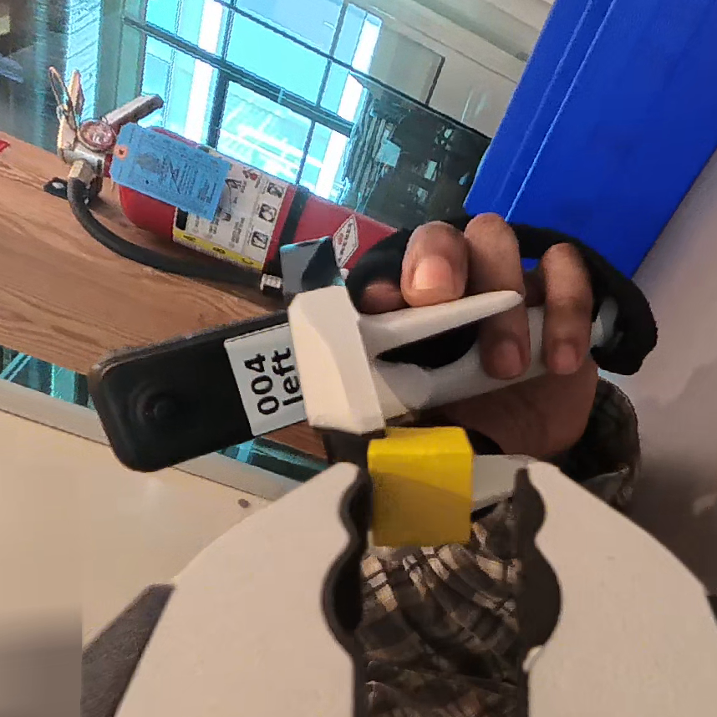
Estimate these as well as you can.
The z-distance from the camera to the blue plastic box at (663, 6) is 40.4cm.
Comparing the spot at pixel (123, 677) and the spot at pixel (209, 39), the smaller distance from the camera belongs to the spot at pixel (123, 677).
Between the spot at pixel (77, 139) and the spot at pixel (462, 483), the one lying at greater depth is the spot at pixel (77, 139).
